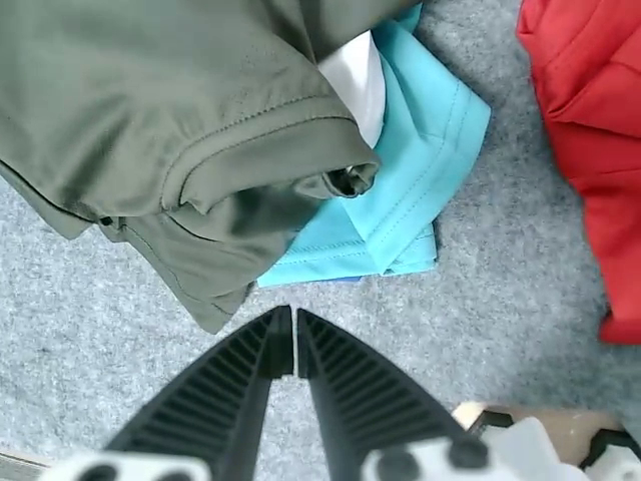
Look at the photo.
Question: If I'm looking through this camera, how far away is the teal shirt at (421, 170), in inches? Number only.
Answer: 7.6

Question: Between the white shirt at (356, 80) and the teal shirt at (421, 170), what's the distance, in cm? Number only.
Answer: 4.7

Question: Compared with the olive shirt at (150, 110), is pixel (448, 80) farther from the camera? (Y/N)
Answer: Y

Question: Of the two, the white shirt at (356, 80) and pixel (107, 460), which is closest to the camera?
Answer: pixel (107, 460)

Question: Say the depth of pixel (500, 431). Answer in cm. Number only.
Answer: 23.0

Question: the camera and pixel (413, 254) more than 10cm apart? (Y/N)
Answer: Y

